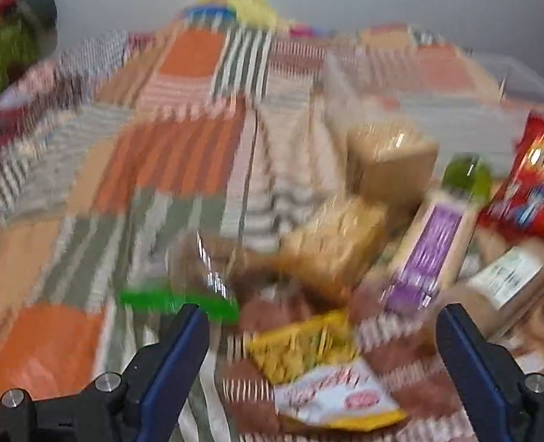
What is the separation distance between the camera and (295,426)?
6.55 inches

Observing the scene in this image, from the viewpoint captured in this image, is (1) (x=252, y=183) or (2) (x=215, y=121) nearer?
(1) (x=252, y=183)

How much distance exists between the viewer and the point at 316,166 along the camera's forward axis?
34.2 cm

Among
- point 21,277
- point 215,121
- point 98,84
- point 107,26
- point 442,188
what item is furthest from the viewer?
point 107,26

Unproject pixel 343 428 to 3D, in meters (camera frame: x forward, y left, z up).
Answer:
(0.161, -0.033, -0.105)

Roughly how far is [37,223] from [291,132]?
303mm

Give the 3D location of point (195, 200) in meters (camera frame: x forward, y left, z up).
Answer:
(0.335, 0.071, 0.019)

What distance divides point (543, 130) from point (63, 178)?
1.654 ft

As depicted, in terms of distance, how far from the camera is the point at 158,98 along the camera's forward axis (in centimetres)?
59.2

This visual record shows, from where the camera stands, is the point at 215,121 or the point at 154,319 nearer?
the point at 154,319

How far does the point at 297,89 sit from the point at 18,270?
500mm

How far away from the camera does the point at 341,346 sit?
20.2cm

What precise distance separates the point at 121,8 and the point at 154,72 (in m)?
1.101

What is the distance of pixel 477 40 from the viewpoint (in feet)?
5.187

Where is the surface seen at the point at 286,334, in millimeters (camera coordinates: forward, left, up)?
(209, -7, -67)

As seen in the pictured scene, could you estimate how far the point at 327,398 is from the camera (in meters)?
0.170

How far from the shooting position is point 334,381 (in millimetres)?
179

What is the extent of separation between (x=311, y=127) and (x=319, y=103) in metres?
0.061

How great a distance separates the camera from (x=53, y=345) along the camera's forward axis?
22.9cm

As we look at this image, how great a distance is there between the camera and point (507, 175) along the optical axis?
0.998ft

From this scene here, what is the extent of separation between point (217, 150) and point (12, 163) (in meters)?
0.480

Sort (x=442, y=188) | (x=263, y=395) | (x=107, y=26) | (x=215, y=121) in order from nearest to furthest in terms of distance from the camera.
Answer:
1. (x=263, y=395)
2. (x=442, y=188)
3. (x=215, y=121)
4. (x=107, y=26)

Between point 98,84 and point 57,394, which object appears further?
point 98,84
